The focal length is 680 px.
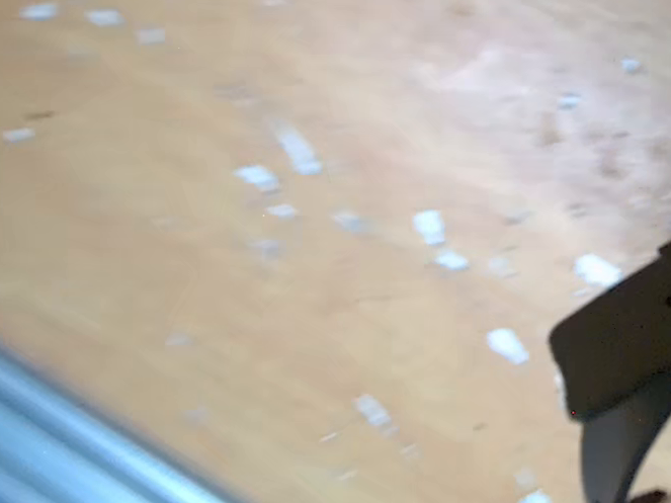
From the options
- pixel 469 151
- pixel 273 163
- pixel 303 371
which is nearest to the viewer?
pixel 469 151

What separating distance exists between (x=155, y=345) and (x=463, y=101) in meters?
0.121

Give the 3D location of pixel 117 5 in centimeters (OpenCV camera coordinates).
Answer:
(-4.3, -5.0, 16.9)

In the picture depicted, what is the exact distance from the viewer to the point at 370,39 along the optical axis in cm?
13.5

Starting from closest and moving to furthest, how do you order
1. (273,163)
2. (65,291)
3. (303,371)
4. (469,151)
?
(469,151), (273,163), (303,371), (65,291)

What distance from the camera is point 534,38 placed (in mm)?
114

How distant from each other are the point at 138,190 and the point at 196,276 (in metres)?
0.024

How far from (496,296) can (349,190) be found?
38 millimetres

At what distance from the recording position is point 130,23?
0.170 m

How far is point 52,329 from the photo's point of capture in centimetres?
24.0

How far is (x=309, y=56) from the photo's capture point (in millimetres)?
145

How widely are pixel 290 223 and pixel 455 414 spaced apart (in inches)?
2.19

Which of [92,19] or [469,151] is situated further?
[92,19]

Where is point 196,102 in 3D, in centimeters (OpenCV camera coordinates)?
(-2.8, -3.1, 16.9)

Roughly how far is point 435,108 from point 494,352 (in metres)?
0.052

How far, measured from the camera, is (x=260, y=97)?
6.18 inches

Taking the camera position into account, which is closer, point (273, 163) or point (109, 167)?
point (273, 163)

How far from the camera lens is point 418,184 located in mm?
142

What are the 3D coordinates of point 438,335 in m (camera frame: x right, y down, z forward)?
(0.023, 0.017, 0.157)

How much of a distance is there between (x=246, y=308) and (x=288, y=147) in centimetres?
4.7

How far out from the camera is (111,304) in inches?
8.62

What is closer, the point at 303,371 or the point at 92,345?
the point at 303,371

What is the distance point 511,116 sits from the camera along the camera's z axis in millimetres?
123
